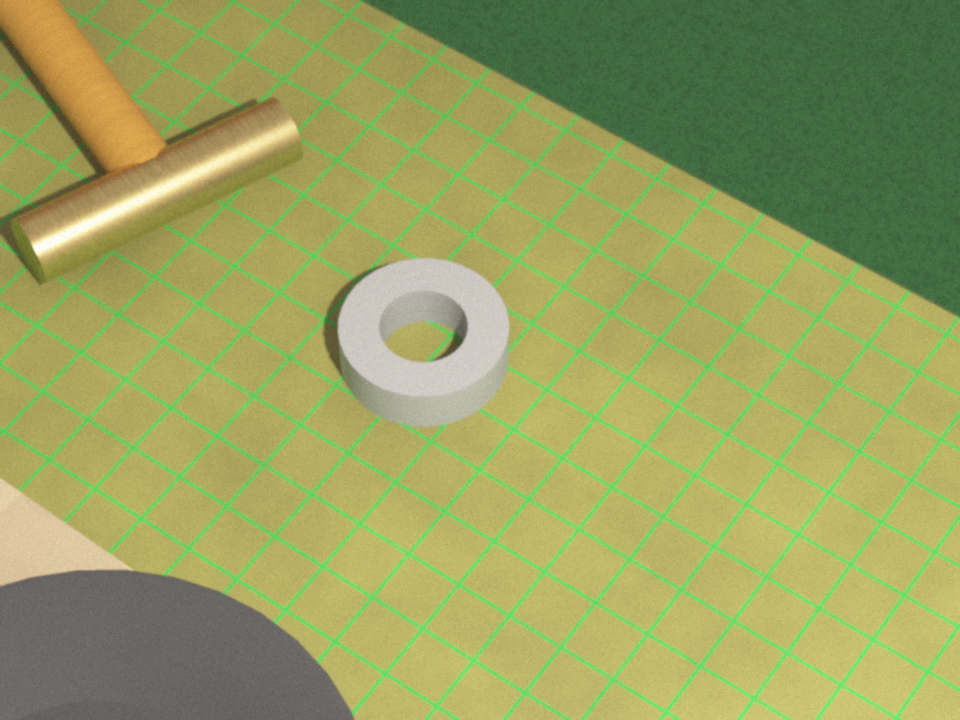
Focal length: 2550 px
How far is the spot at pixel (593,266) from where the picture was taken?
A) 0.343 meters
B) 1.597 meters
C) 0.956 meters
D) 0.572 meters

C) 0.956 meters

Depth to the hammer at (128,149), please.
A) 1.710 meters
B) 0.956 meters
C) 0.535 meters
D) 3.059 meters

B) 0.956 meters

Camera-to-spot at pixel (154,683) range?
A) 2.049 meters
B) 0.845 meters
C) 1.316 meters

B) 0.845 meters

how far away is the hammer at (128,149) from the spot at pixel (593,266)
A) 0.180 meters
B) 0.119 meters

A) 0.180 meters

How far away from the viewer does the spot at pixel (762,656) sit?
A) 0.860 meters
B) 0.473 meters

A) 0.860 meters

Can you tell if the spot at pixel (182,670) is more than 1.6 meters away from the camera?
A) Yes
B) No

B) No

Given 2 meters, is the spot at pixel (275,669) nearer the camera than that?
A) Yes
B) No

A) Yes

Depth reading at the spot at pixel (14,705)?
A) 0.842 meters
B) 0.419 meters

A) 0.842 meters

